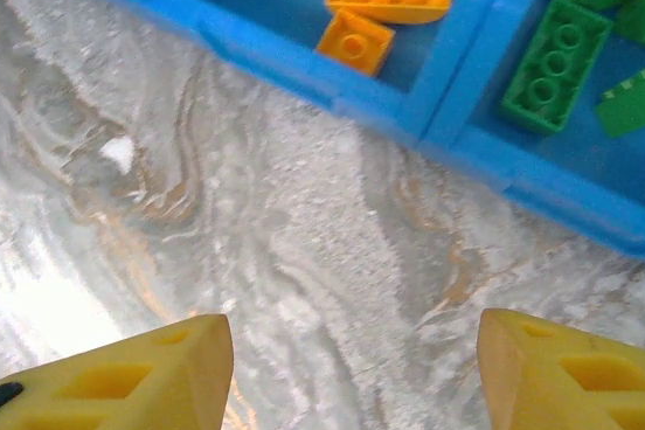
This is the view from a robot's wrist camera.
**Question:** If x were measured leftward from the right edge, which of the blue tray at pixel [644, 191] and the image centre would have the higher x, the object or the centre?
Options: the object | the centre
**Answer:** the centre

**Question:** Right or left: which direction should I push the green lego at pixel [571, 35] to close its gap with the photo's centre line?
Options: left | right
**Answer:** left

